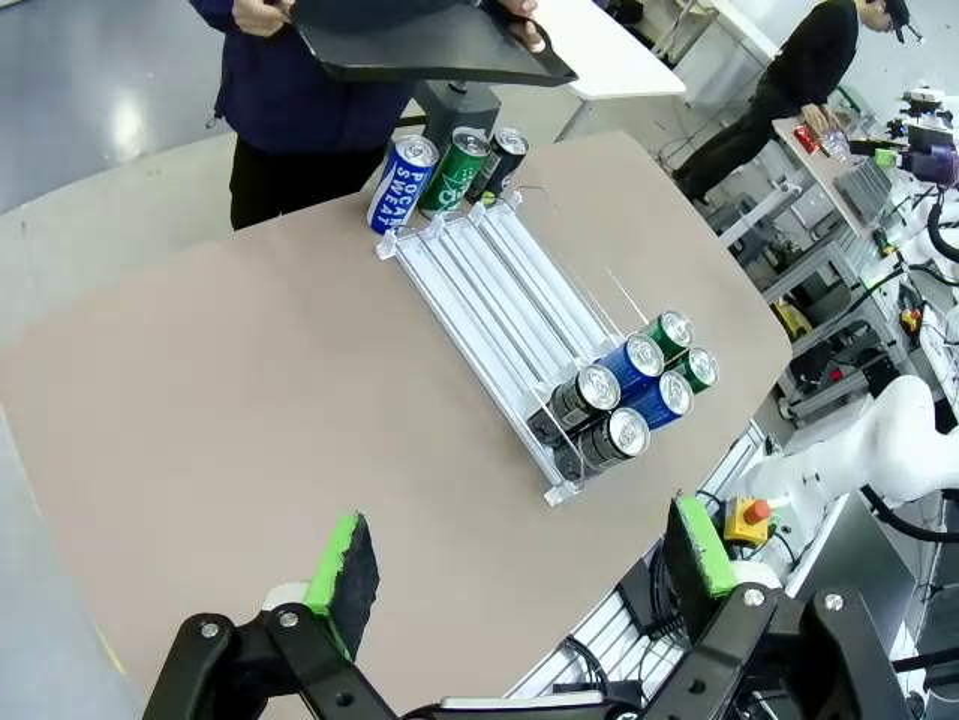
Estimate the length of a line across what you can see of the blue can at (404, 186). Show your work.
True size ≈ 5.0 cm
Edges: (382, 176), (420, 194)
Size in the image = √((420 − 382)² + (194 − 176)²) = 42 px
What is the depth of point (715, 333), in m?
0.89
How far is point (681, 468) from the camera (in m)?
0.72
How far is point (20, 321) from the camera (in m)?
1.16
